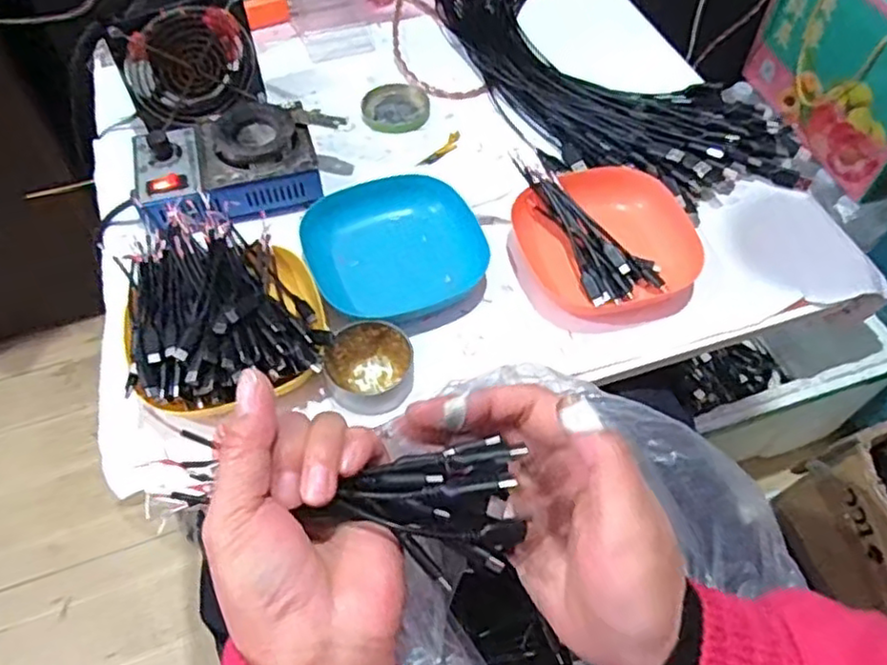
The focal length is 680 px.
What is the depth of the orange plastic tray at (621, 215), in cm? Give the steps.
Edges: (517, 241), (701, 241)
True size: about 15.2 cm
Size in the image = 701 - 517 = 184 px
Distance from the camera = focal length * true size / size in the image = 680 * 15.2 / 184 = 56.2 cm
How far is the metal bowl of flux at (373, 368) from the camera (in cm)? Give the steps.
Edges: (369, 320), (369, 415)
True size: about 6.9 cm
Size in the image = 415 - 320 = 95 px
Distance from the camera = focal length * true size / size in the image = 680 * 6.9 / 95 = 49.4 cm
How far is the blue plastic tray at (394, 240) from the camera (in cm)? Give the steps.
Edges: (301, 248), (489, 248)
True size: about 15.3 cm
Size in the image = 489 - 301 = 188 px
Distance from the camera = focal length * true size / size in the image = 680 * 15.3 / 188 = 55.3 cm
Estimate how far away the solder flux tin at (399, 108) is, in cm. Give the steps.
Edges: (360, 108), (430, 108)
True size: about 6.9 cm
Size in the image = 430 - 360 = 70 px
Distance from the camera = focal length * true size / size in the image = 680 * 6.9 / 70 = 67.0 cm
